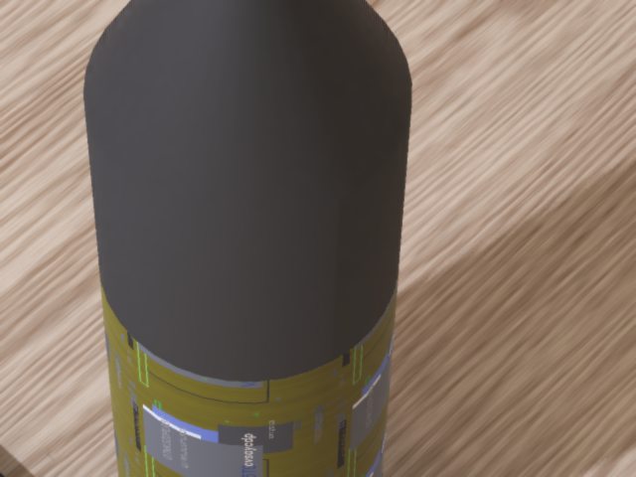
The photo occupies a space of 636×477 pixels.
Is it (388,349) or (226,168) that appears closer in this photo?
(226,168)

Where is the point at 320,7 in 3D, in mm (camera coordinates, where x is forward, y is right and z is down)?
(623, 1, -58)

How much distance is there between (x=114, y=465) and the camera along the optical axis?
2.833 feet

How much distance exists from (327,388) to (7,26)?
1.038 feet

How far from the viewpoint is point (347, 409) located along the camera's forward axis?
0.735 metres

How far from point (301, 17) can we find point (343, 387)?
14.3 centimetres

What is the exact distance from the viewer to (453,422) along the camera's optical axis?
2.875ft

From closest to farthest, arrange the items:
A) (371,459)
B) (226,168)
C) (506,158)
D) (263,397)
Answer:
(226,168) → (263,397) → (371,459) → (506,158)

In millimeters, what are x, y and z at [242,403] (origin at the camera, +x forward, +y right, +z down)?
(711, -21, 47)

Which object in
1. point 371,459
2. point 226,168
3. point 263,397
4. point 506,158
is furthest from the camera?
point 506,158

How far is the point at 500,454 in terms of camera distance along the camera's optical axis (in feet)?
2.851

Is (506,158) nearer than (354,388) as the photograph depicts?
No

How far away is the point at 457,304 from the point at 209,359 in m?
0.226

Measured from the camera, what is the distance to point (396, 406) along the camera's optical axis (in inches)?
34.63

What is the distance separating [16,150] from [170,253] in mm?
296

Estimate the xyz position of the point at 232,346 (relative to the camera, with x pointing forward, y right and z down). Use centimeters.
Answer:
(68.7, -2.4, 3.0)

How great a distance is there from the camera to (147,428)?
74.6 cm

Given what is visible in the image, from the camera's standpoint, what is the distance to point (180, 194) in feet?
2.095

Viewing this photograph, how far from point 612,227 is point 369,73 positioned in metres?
0.303

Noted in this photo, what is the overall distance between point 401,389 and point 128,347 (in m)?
0.188

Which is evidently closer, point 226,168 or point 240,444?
point 226,168

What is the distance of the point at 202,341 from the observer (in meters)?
0.688

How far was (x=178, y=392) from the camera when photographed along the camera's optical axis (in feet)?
2.345
